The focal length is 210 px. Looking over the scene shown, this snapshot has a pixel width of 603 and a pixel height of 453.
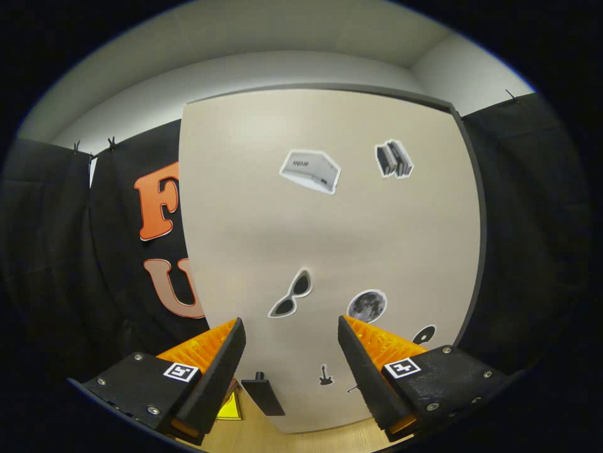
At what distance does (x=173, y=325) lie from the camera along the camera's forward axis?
0.56 m

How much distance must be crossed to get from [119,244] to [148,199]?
0.22 m

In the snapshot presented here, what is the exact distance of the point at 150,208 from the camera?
0.52 metres

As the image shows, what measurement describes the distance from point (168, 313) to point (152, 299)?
8.4cm

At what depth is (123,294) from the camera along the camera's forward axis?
1.664ft

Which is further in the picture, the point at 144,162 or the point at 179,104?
the point at 179,104

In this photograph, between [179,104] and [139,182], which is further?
[179,104]

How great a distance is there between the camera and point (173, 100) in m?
0.65

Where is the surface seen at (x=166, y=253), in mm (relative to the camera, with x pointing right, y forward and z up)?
(-422, 544, -93)

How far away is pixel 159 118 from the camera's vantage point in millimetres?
641

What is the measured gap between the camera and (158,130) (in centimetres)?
53.0

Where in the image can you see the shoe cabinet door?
(325, 239)

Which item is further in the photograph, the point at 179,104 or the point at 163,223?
the point at 179,104

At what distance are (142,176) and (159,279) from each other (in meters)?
0.39

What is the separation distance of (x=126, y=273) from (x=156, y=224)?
0.26 m

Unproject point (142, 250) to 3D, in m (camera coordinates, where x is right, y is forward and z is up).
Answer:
(-0.515, 0.521, -0.085)

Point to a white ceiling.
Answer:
(274, 44)

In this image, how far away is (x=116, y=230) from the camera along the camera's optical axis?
49.2 cm

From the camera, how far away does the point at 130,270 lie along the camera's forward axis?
1.689 ft
